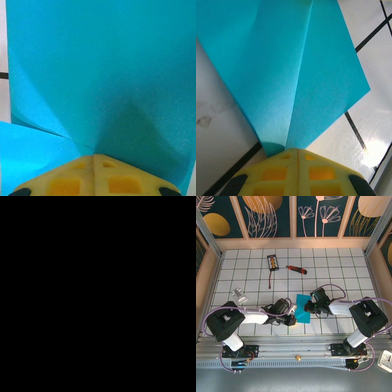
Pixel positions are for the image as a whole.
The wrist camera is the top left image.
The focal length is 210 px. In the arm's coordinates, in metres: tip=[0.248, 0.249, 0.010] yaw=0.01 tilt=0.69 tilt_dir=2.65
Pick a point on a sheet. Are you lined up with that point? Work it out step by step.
Sheet: pixel (121, 51)
Spot straight below the gripper: (96, 164)
Gap right in the picture ≈ 0.013 m
Gap up in the picture ≈ 0.050 m
Picture right, in the arm's axes = (cos(yaw), sin(yaw)) = (cos(0.01), sin(0.01)) = (1.000, 0.010)
Picture up, in the arm's axes = (-sin(yaw), cos(yaw)) = (-0.010, 1.000)
Move = gap right · picture right + gap up · picture up = 0.013 · (1.000, 0.010) + 0.050 · (-0.010, 1.000) = (0.012, 0.050) m
New position = tip + move = (0.248, 0.249) + (0.012, 0.050) = (0.260, 0.299) m
Distance to move = √(0.012² + 0.050²) = 0.051 m
Lined up (within 0.02 m)? 0.051 ≥ 0.02, so no
